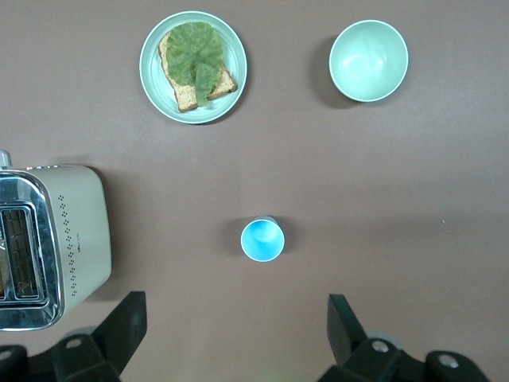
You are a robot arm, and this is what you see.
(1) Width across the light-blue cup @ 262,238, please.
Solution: 8.5 cm
